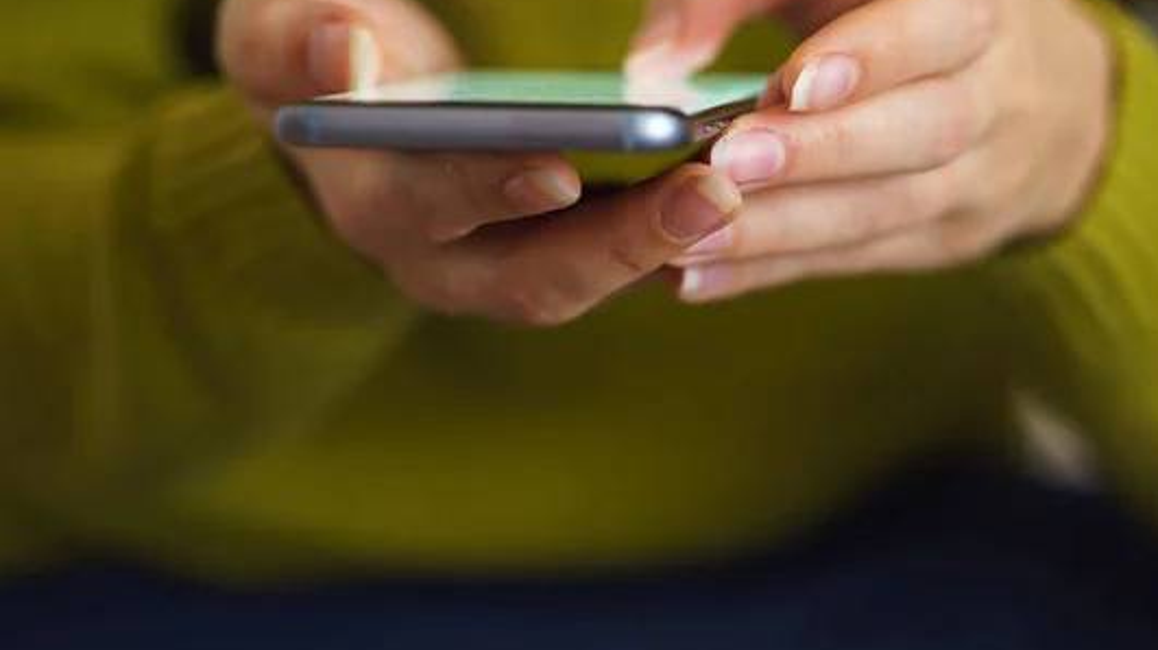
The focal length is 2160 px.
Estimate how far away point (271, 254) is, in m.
0.478
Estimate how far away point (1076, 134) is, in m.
0.470
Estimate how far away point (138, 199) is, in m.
0.508
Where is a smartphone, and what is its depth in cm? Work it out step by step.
Location: (526, 114)
Opposite edges: (278, 123), (757, 101)
Size in the image = sqrt((757 - 278)^2 + (123 - 101)^2) = 480 px
True size ≈ 7.8 cm
Depth = focal length * true size / size in the image = 2160 * 7.8 / 480 = 35.1 cm
